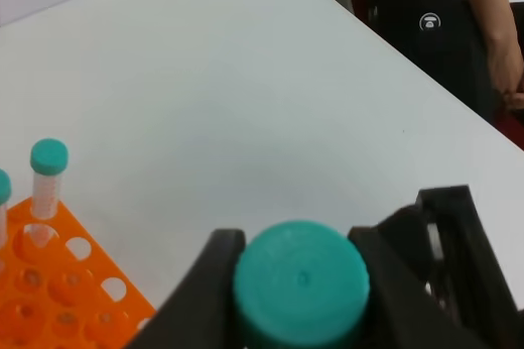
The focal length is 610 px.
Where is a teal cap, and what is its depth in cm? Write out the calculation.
Pixel: (300, 282)
Opposite edges: (234, 291), (368, 291)
Span in pixels = 368 - 234 = 134 px
Real span ≈ 2.1 cm
Depth = focal length * real span / span in pixels = 610 * 2.1 / 134 = 9.6 cm
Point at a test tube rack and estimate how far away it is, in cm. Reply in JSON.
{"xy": [58, 303], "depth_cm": 36.9}
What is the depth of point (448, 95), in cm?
65.0
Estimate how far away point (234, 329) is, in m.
0.105
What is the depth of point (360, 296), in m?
0.094
